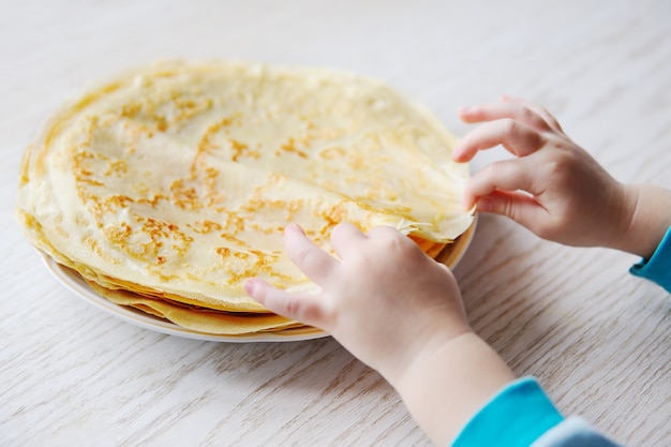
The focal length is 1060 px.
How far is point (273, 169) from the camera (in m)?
0.541
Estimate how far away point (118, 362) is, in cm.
47.1
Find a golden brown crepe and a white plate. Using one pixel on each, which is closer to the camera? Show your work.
Golden brown crepe: at (229, 181), depth: about 52.9 cm
White plate: at (180, 330), depth: about 45.9 cm
Depths: 45.9 < 52.9
Closer: white plate
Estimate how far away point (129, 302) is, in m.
0.461
